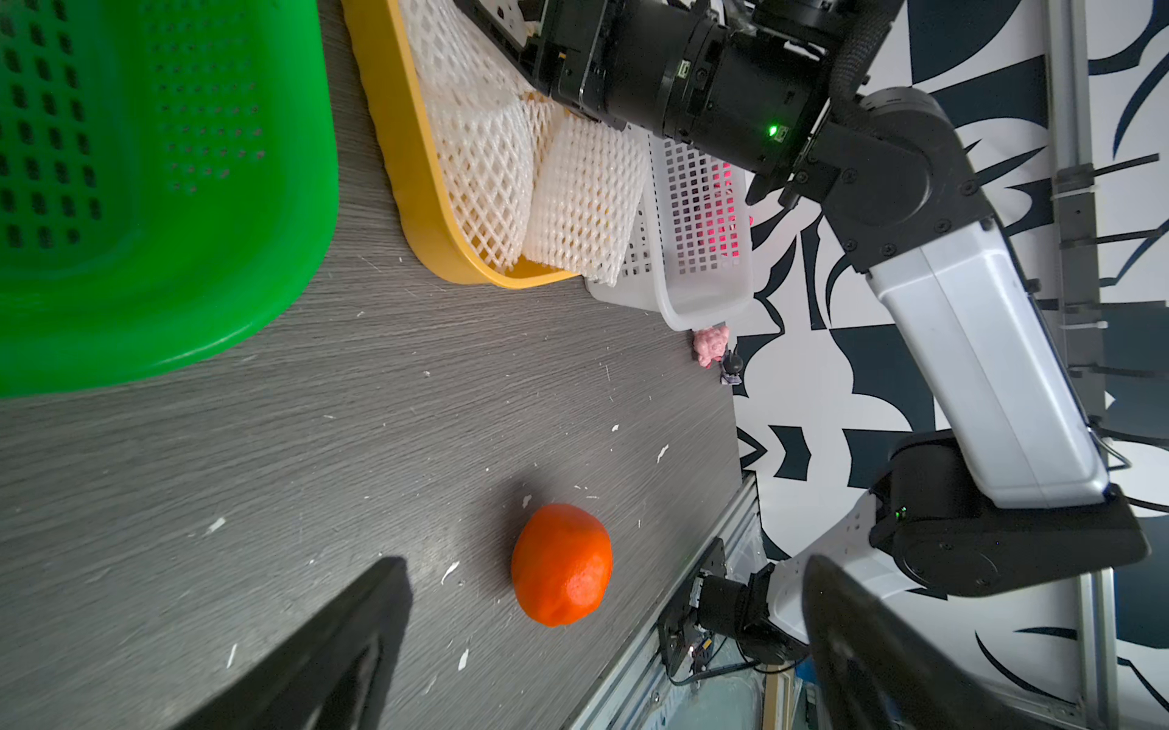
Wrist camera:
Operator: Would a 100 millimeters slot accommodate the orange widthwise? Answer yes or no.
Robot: yes
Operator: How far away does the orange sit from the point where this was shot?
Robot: 281 millimeters
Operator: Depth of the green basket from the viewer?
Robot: 165 millimeters
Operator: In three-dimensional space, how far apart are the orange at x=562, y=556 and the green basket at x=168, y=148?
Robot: 282 millimeters
